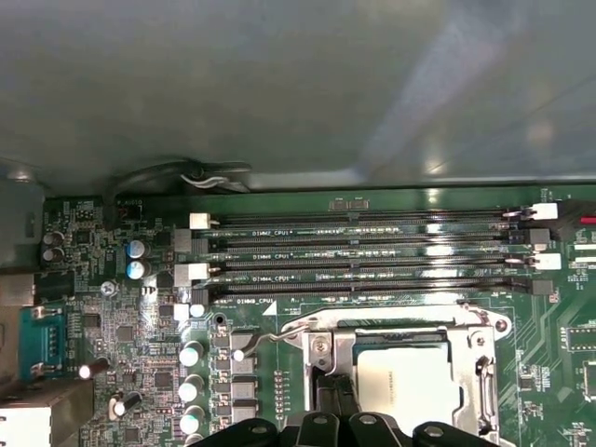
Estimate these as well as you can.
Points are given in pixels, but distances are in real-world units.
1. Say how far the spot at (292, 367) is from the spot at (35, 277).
about 111 mm
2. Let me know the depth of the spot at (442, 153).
about 120 mm
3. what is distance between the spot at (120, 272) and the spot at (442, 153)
about 143 mm
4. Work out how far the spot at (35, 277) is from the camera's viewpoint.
about 143 mm
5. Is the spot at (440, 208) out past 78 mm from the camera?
yes
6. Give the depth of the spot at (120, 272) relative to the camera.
about 166 mm
